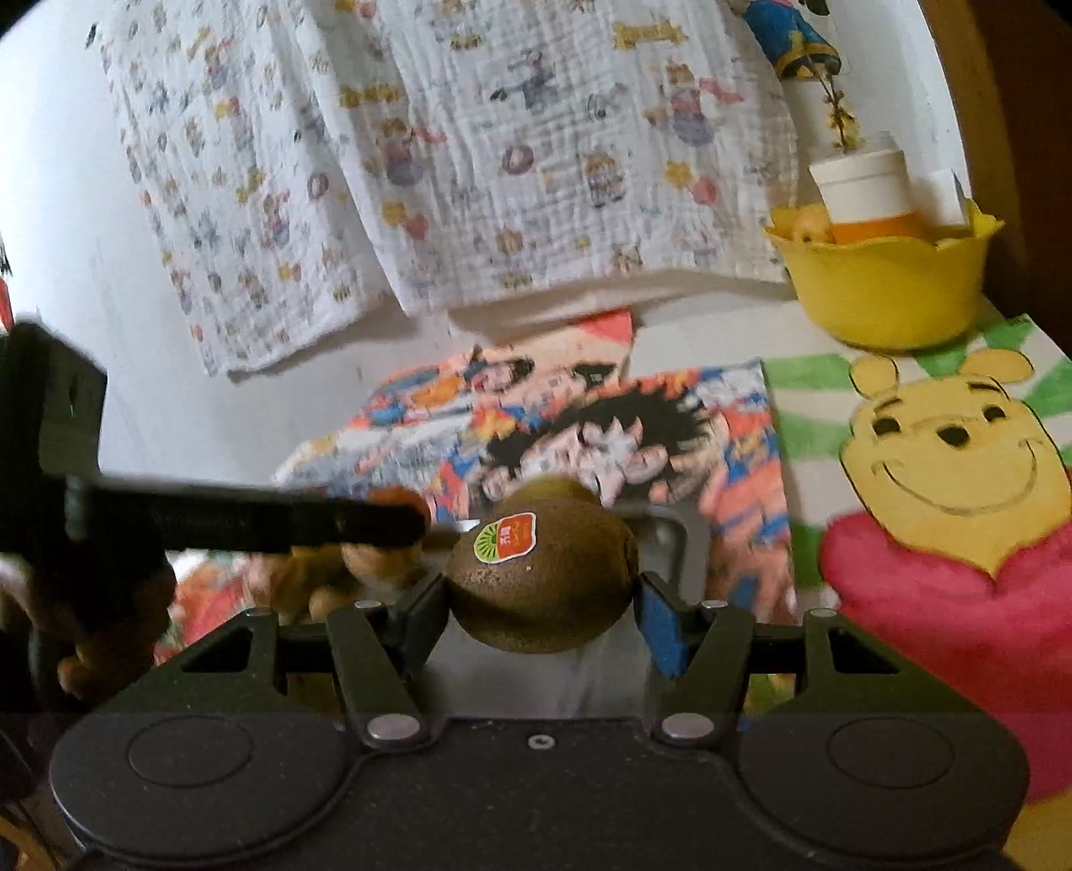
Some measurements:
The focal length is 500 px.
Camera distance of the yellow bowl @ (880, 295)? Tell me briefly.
The yellow bowl @ (880, 295) has a depth from the camera of 28 cm.

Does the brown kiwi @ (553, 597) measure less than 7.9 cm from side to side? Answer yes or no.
Yes

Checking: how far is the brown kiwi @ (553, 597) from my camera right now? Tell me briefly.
From the viewpoint of this photo, the brown kiwi @ (553, 597) is 12 cm away.

